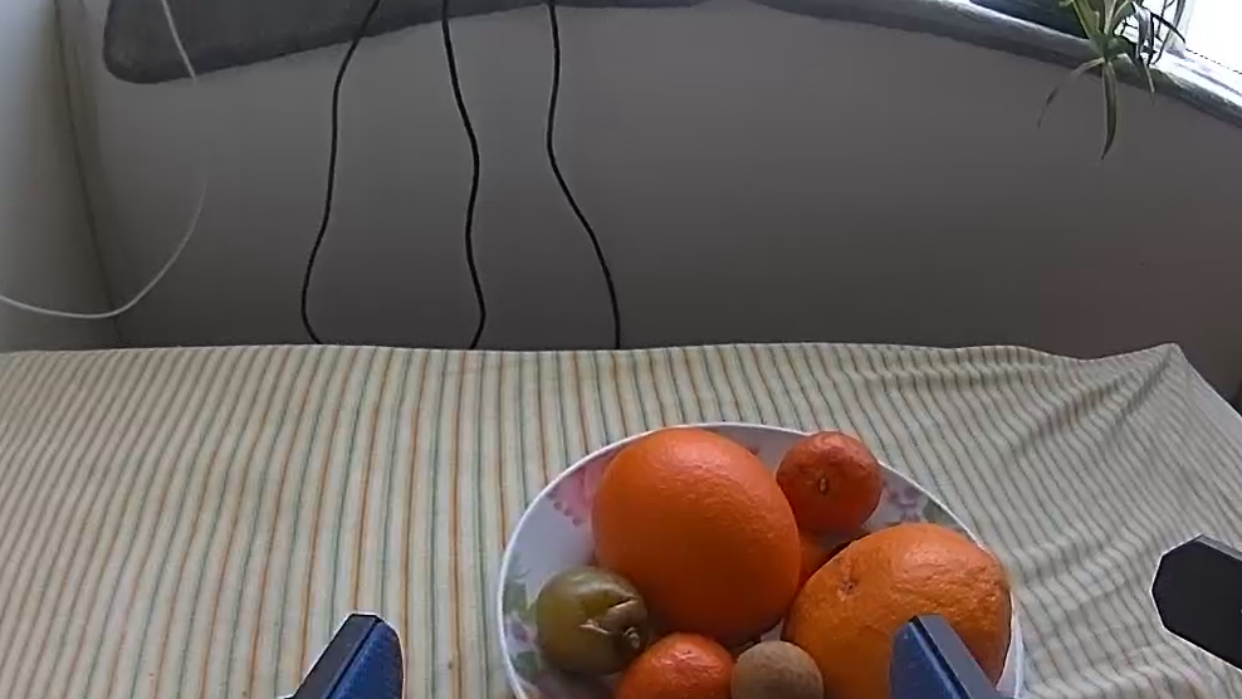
- Direction check: does moving the striped cloth at (160, 539) to the green-brown fruit at (587, 617) mean going left or right in the image? Answer in JSON.
- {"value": "right"}
- Which horizontal direction does the striped cloth at (160, 539) take toward the white floral plate at (537, 690) in this image, right or left? Answer in JSON.
- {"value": "right"}
- in the photo, does the white floral plate at (537, 690) have to go down or up to get to the striped cloth at (160, 539)? Answer in JSON.
- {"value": "up"}
- From the camera's view, to reach the green-brown fruit at (587, 617), which way must the brown longan travel horizontally? Answer in JSON.
- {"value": "left"}
- Down or up in the picture: which way must the striped cloth at (160, 539) go to end up at the brown longan? Answer in JSON.
- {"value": "down"}
- Based on the photo, is the green-brown fruit at (587, 617) narrow enough to grip with fingers that open to 6.7 cm? Answer in JSON.
- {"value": true}
